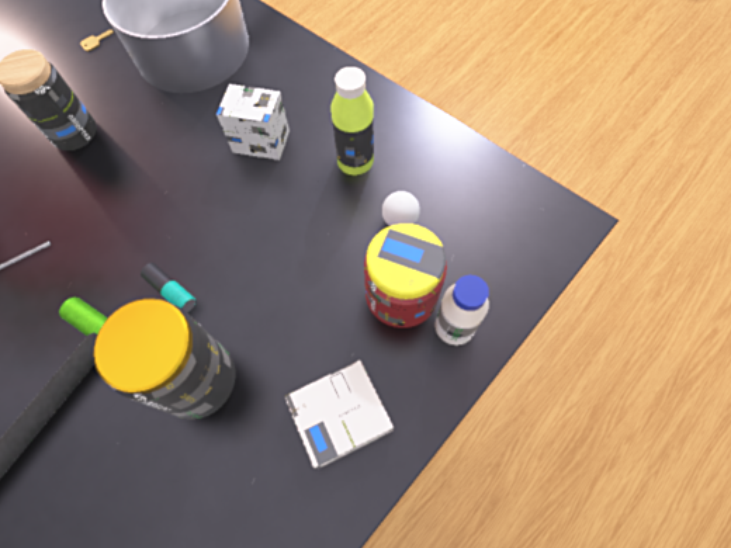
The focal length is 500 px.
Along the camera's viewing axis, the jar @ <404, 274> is 18.0 inches out.
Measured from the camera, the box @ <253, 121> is 22.4 inches away.
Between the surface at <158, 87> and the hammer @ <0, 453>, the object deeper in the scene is the surface at <158, 87>.
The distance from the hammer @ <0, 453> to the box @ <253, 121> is 16.8 inches.
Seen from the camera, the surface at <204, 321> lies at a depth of 21.5 inches.
